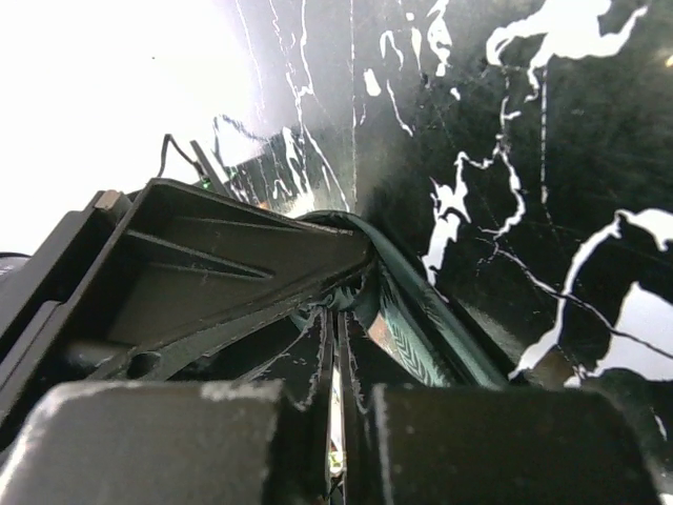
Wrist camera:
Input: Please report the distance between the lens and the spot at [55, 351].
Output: Roughly 10.9 cm.
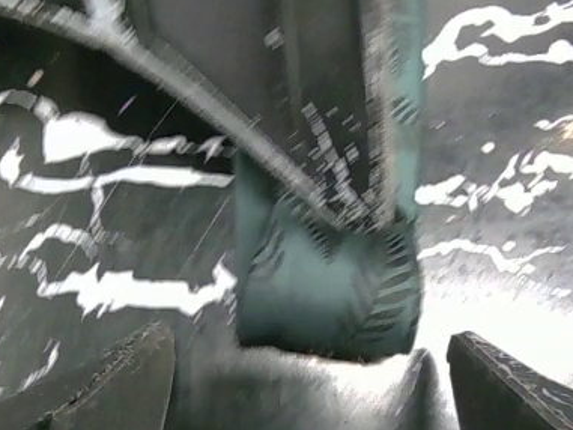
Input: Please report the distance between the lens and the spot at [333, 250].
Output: Roughly 15.0 cm.
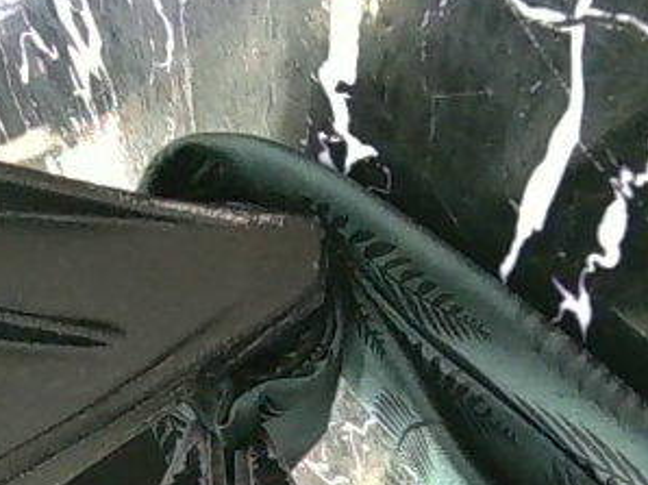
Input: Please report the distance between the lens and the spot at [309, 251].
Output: Roughly 13.1 cm.
